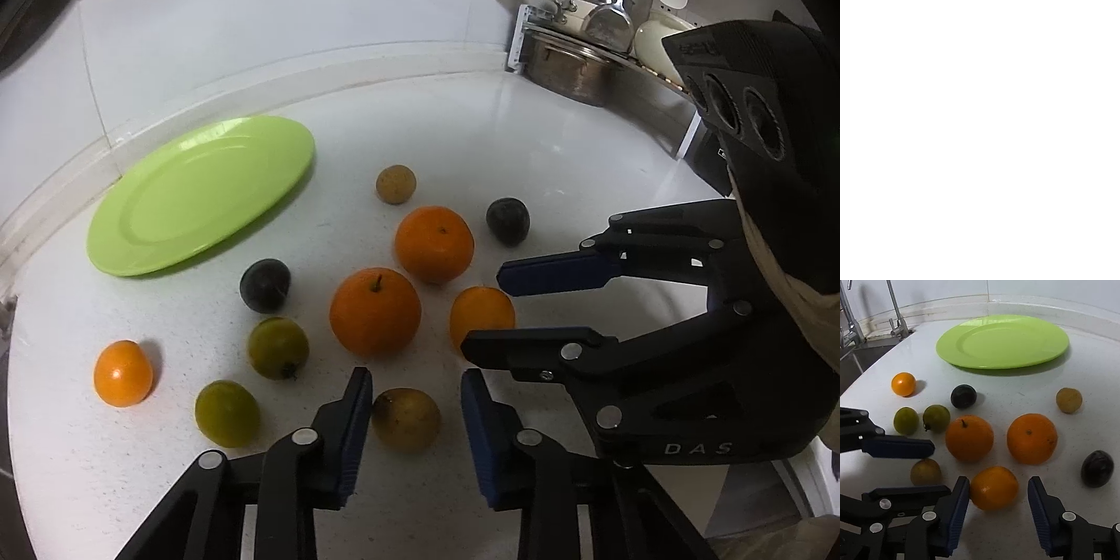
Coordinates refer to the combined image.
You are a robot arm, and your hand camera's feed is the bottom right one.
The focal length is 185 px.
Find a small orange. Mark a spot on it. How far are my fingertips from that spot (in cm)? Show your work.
Where the fingertips would meet: pixel (999, 482), depth ≈ 12.9 cm
Small orange: pixel (994, 488), depth ≈ 11.5 cm
Forward = object depth − fingertip depth = 11.5 − 12.9 = -1.4 cm
Right of the fingertips ≈ -0.4 cm
Down from the fingertips ≈ 0.0 cm
Total distance = √(forward² + right² + down²) = √((-1.4)² + (-0.4)² + 0.0²) = 1.5 cm
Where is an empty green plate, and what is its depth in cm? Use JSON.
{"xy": [1002, 346], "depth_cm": 27.8}
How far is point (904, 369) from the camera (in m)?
0.272
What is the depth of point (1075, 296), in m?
0.285
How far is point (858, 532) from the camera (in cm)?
11.6
